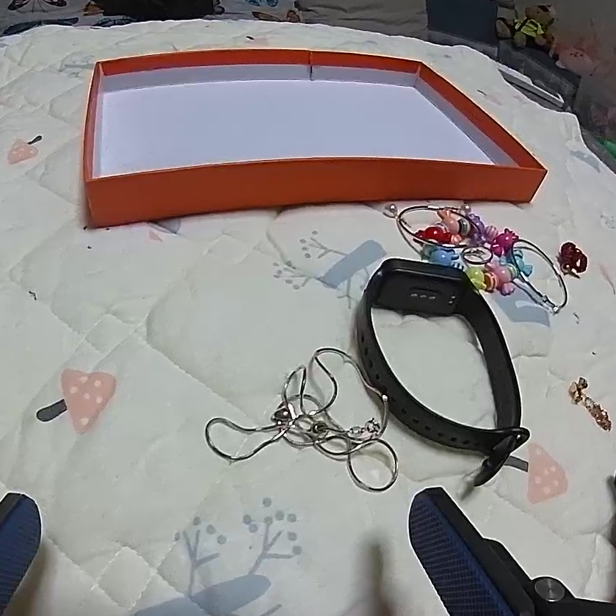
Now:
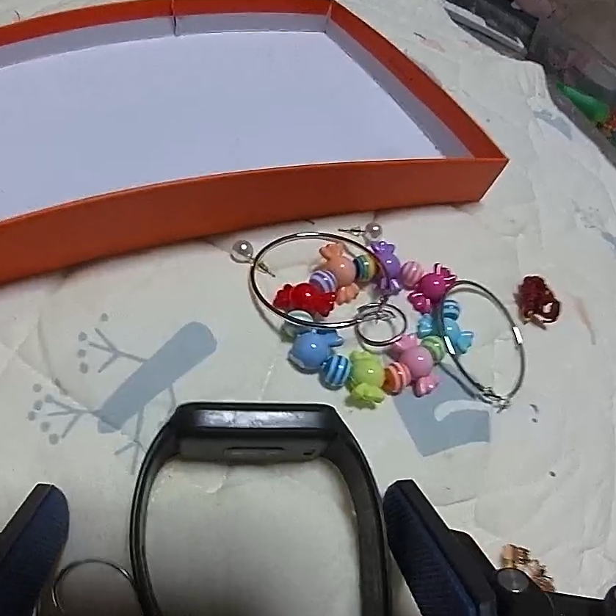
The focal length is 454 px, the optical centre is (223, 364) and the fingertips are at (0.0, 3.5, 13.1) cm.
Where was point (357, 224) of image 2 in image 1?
[455, 205]
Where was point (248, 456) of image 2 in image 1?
[418, 302]
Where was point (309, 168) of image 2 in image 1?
[431, 163]
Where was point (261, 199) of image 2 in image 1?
[400, 179]
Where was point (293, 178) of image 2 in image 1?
[421, 168]
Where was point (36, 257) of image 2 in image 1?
[257, 194]
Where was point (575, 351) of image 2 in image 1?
[602, 294]
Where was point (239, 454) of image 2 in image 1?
[414, 297]
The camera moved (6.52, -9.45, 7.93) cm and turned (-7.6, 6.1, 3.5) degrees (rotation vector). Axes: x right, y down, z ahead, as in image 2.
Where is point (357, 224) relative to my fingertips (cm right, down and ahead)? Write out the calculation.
In image 1: (455, 205)
Lens distortion: too large to triangulate
Depth ≈ 19.7 cm
Right of the camera ≈ 6.2 cm
Down from the camera ≈ -6.5 cm
Offset = (right, down, depth) - fingertips = (6.2, -6.5, 19.7) - (0.0, 3.5, 13.1) = (6.2, -10.0, 6.6) cm
If I closed now, would that point be between the fingertips? no
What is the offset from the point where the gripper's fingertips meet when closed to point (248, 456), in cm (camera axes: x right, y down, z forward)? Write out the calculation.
In image 1: (418, 302)
Lens distortion: noticeable, but triangulation still works here
With the camera's turn undone = (418, 302) rotated by (7.6, -6.1, -3.5) degrees = (362, 232)
Parallax in y = 232 - 456 = -224 px
Pixels from centre = 232 - 364 = -132 px
Depth = (focal length · move down - pixels from centre · move ahead) / parallax = (454 · (-9.45) - (-132) · 7.93) / (-224) = (-4290.3 - (-1046.76)) / (-224) = -3243.54 / (-224) = 14.5 cm
Right of the camera = (x - centre x) · depth / focal length = (248 - 223) · 14.5 / 454 = 0.8 cm
Down from the camera = (y - centre y) · depth / focal length = (456 - 364) · 14.5 / 454 = 2.9 cm
Offset = (right, down, depth) - fingertips = (0.8, 2.9, 14.5) - (0.0, 3.5, 13.1) = (0.8, -0.6, 1.4) cm
If I closed now, would that point be between the fingertips? no
